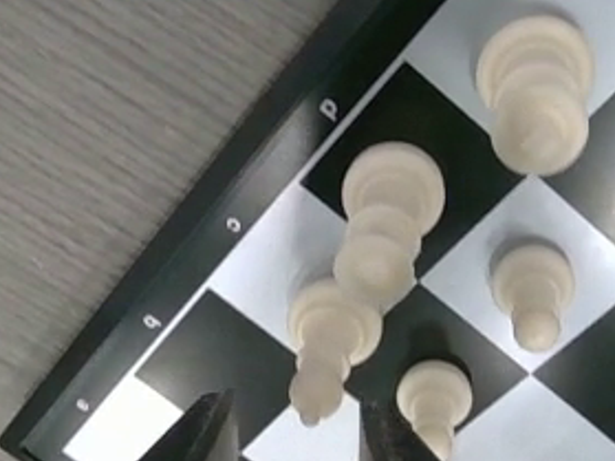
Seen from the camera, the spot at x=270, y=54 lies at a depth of 18 centimeters.
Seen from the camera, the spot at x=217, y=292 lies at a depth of 18 centimeters.
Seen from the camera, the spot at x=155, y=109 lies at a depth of 19 centimeters.
